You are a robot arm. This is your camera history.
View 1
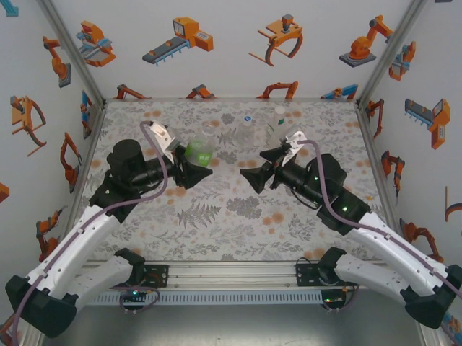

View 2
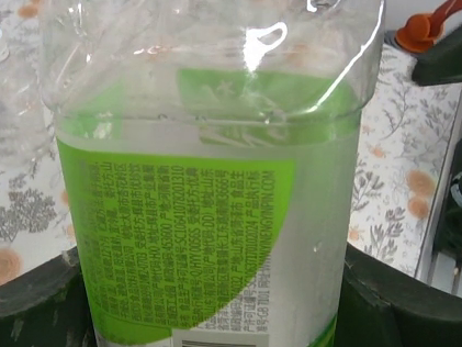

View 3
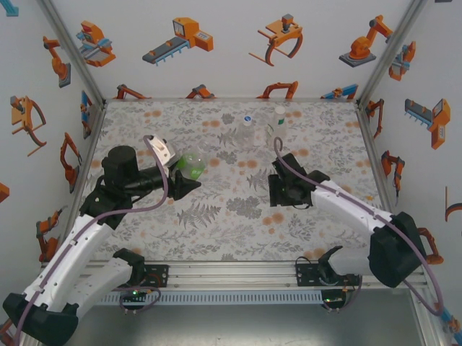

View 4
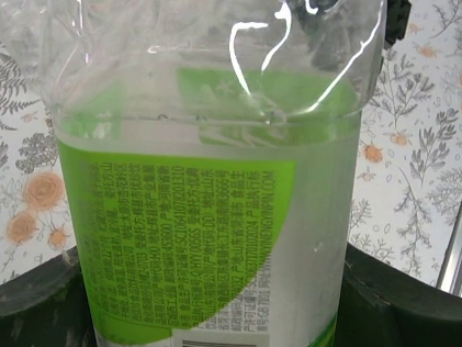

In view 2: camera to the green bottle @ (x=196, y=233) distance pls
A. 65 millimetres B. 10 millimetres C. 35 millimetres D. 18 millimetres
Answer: A
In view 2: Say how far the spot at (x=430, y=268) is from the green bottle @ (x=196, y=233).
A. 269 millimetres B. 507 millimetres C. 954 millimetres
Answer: B
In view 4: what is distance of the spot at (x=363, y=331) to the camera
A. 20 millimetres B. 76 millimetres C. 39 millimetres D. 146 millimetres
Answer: B
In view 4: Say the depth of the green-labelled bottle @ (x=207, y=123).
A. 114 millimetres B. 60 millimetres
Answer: B
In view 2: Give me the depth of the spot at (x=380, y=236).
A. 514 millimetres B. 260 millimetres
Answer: A
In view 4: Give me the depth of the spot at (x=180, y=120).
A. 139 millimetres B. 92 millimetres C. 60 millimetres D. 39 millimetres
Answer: C
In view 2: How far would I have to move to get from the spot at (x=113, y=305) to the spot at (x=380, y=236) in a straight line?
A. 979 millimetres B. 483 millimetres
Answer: B
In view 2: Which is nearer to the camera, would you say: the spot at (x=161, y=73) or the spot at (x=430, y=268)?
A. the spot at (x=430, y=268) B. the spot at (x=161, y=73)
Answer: B
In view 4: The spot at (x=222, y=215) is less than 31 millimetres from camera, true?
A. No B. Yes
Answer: A
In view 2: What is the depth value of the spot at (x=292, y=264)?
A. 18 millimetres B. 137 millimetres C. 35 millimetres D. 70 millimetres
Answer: D
